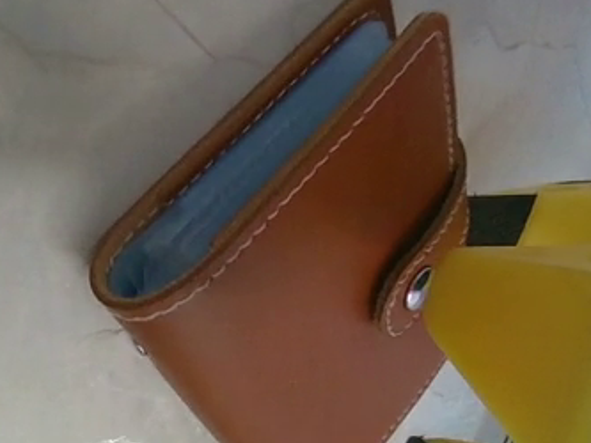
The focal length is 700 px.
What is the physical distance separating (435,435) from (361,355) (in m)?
0.179

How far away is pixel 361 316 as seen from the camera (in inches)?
5.59

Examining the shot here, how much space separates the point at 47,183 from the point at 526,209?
12.8 cm

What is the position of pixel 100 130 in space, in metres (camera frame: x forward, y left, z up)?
(0.097, 0.028, 0.013)

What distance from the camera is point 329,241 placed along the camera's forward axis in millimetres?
122

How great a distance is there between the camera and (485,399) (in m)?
0.118

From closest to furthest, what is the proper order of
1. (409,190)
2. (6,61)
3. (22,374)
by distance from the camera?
(6,61) → (22,374) → (409,190)

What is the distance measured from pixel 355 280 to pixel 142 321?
48 millimetres

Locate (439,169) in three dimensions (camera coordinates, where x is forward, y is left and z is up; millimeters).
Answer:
(142, -28, 10)

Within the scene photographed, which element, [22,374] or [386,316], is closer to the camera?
[22,374]

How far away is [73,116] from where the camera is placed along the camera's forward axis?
0.302ft

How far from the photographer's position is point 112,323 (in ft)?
0.383

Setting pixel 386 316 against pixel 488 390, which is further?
pixel 386 316

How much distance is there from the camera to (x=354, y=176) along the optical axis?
120 mm

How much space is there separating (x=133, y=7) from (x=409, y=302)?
84 millimetres

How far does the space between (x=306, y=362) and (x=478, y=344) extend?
0.031 m

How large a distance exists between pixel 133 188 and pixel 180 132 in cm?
1.2

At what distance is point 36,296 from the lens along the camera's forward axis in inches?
3.96

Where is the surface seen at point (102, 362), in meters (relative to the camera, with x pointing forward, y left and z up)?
(0.118, 0.034, -0.025)

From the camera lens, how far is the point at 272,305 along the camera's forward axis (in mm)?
117

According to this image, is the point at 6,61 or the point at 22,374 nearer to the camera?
the point at 6,61

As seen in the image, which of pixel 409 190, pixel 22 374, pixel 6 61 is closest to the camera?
pixel 6 61

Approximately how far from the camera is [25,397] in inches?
4.25
